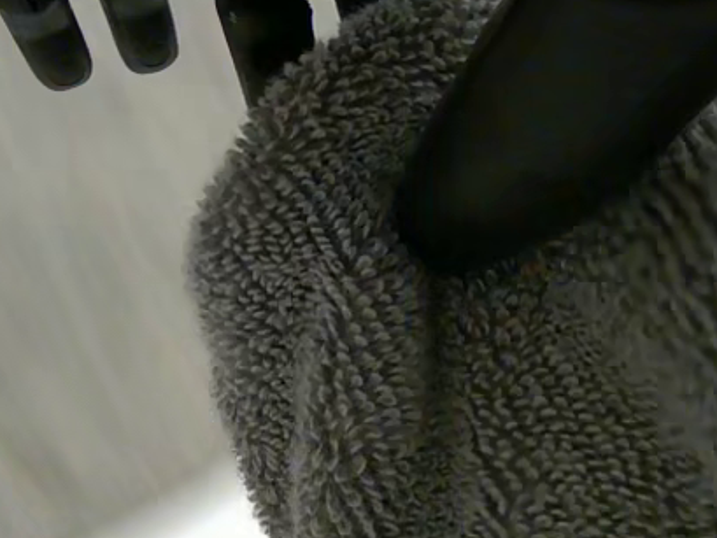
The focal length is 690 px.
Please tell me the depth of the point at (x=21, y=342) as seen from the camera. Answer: 57.0 cm
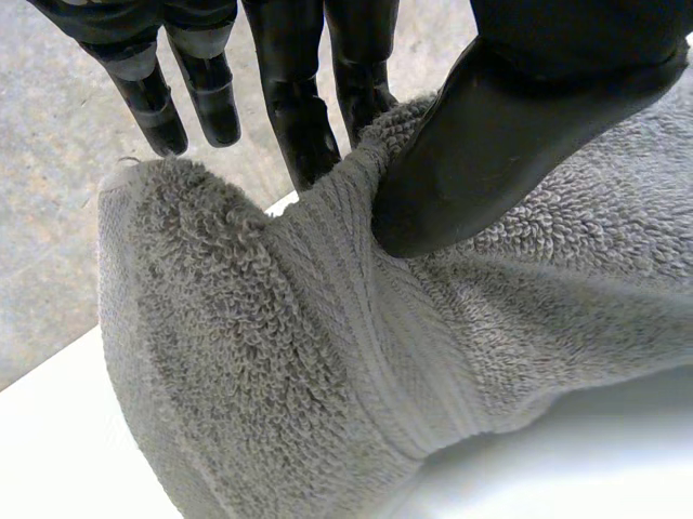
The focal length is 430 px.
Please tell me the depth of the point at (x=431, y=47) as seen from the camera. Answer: 87.5 cm
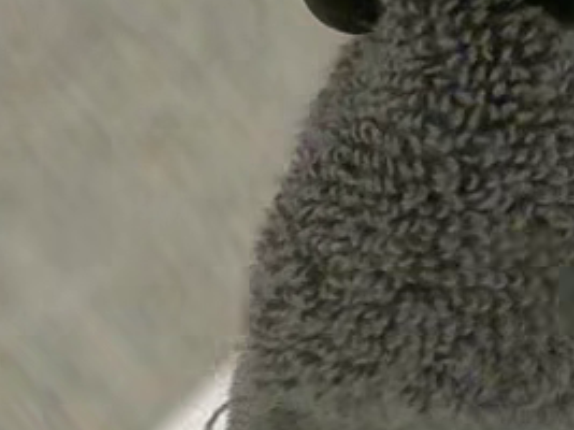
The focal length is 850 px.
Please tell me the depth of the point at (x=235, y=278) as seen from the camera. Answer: 67.5 cm
